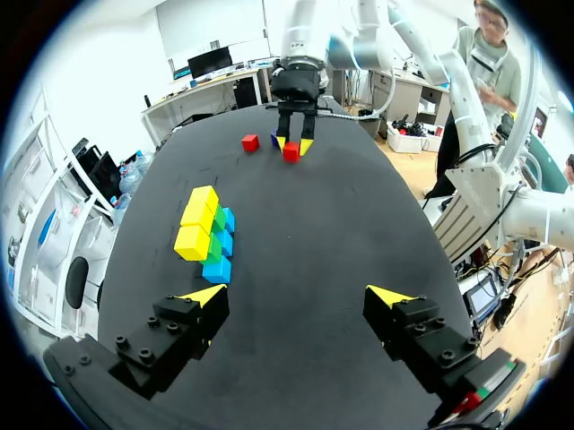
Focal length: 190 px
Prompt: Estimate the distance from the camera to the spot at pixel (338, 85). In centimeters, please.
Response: 218.8

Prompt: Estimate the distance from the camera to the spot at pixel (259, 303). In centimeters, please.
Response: 22.3

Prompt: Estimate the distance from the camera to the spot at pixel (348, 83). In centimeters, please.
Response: 201.8

